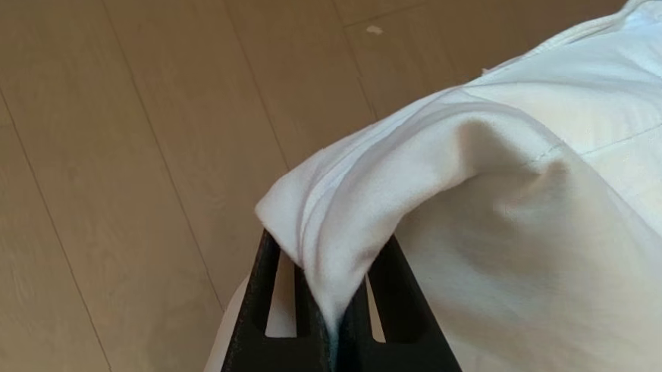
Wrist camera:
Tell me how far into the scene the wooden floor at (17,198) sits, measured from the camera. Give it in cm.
72.7
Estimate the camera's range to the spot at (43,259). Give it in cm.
72.9
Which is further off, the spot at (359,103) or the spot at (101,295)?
spot at (359,103)
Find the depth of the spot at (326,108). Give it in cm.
91.1
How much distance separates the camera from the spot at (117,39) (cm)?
80.2
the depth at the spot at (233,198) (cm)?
83.6
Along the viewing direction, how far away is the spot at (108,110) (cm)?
78.6
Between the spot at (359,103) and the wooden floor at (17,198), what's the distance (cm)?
60.7
